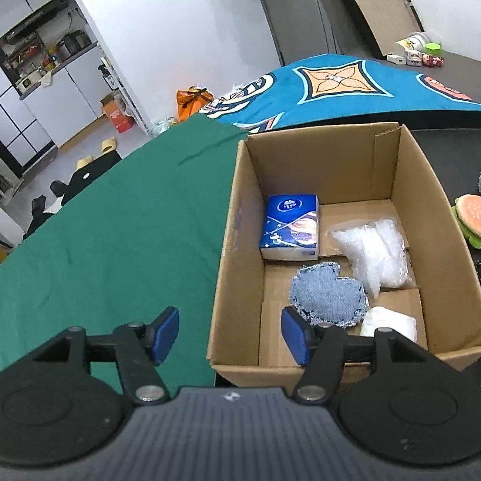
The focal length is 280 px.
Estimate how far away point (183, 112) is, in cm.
128.2
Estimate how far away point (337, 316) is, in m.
0.19
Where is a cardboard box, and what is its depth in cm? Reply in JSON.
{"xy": [453, 237], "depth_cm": 13.1}
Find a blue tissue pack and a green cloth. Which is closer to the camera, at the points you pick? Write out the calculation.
Blue tissue pack: pixel (292, 226), depth ~ 24.6 cm
Green cloth: pixel (105, 241), depth ~ 40.8 cm
Depths: 24.6 < 40.8
Closer: blue tissue pack
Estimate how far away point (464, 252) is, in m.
0.12
